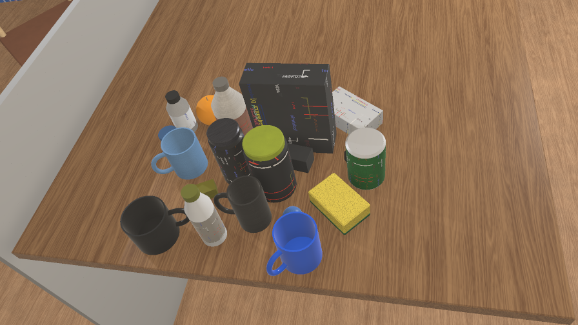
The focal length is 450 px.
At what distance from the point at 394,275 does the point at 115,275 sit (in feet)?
2.955

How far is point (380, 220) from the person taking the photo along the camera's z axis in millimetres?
856

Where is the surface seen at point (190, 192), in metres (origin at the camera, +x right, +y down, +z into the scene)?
(-0.166, 0.051, 0.768)

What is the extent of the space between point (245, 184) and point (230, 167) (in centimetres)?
6.0

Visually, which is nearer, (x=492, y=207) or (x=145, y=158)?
(x=492, y=207)

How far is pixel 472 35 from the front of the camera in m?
1.128

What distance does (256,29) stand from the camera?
1279mm

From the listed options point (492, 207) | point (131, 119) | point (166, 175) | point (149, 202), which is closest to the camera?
point (492, 207)

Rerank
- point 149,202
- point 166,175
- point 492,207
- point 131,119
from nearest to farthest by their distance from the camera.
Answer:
point 492,207
point 149,202
point 166,175
point 131,119

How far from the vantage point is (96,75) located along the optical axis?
121.0 centimetres

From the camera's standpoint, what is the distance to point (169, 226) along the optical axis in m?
0.865

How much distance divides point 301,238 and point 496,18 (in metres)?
0.777

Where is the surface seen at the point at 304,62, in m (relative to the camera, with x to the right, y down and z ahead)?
(0.040, -0.255, 1.162)

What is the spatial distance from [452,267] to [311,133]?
36.6cm

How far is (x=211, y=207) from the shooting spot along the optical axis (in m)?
0.806

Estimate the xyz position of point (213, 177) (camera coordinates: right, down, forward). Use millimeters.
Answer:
(-162, 31, 980)

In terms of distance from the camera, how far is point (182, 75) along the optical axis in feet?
3.960

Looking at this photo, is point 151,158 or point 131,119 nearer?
point 151,158

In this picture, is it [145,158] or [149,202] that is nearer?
[149,202]

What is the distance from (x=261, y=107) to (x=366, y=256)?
34.7 centimetres

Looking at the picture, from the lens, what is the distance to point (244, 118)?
3.072ft

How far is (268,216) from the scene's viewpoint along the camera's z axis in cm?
87.0

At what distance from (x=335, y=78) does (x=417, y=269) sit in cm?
51.8
